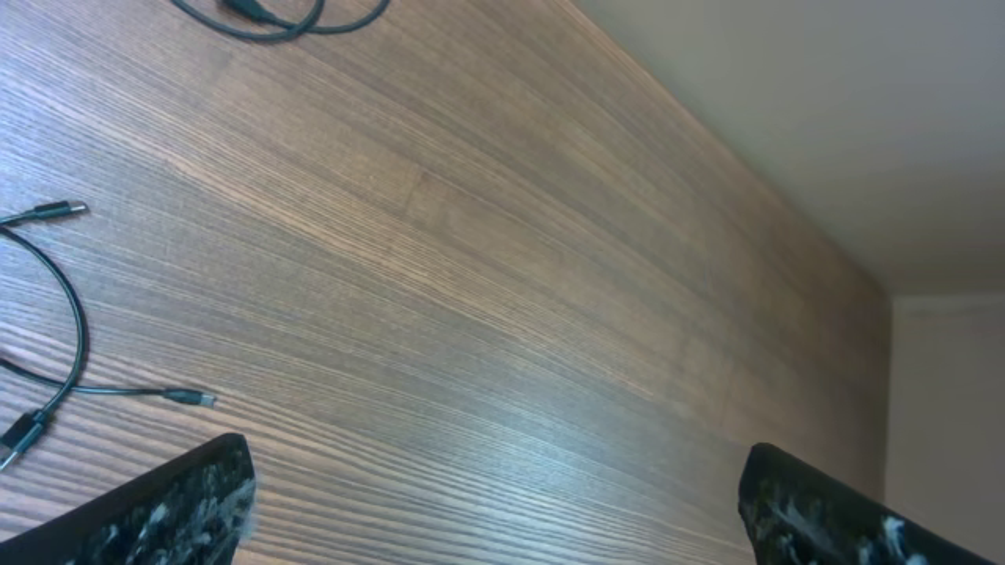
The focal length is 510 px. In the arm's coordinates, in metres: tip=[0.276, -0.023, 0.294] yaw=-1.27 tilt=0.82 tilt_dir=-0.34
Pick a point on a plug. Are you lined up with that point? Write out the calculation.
Plug: at (25, 430)
Going straight down, the gripper lands at: (261, 392)
Gap right in the picture ≈ -0.120 m
Gap up in the picture ≈ -0.019 m
Picture right, in the arm's axes = (cos(yaw), sin(yaw)) = (cos(-1.27), sin(-1.27)) = (0.296, -0.955)
Picture up, in the arm's axes = (-sin(yaw), cos(yaw)) = (0.955, 0.296)
Move = gap right · picture right + gap up · picture up = -0.120 · (0.296, -0.955) + (-0.019) · (0.955, 0.296) = (-0.054, 0.109) m
Target = tip + move = (0.276, -0.023) + (-0.054, 0.109) = (0.222, 0.086) m
Distance to move = √((-0.054)² + 0.109²) = 0.122 m
Lined up (within 0.02 m)? 0.122 ≥ 0.02, so no
